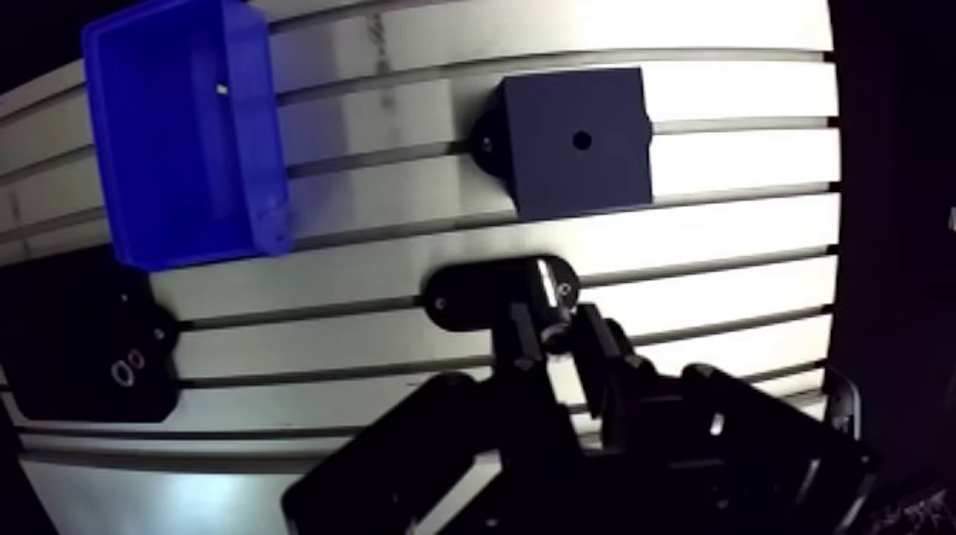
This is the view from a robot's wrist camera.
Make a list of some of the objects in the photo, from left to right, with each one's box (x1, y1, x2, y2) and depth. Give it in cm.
- blue plastic bin: [83, 0, 292, 270], 33.2 cm
- black mounting bracket: [423, 255, 580, 332], 36.2 cm
- black box with hole: [499, 68, 653, 221], 27.9 cm

